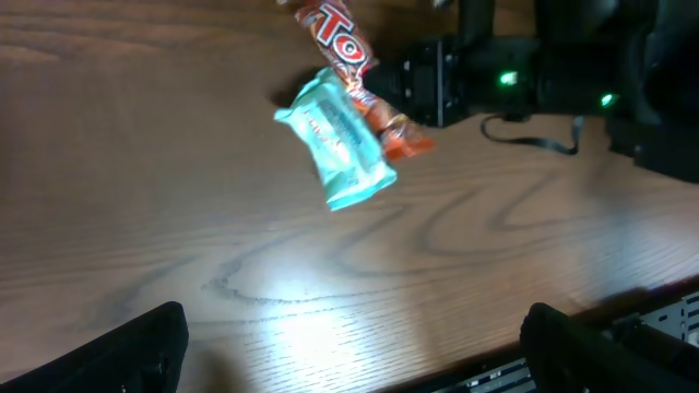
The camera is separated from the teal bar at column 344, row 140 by 310 millimetres.
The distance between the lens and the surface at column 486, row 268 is 413 millimetres.
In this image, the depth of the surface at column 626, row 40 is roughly 181 millimetres.
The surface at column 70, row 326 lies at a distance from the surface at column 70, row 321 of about 5 millimetres.
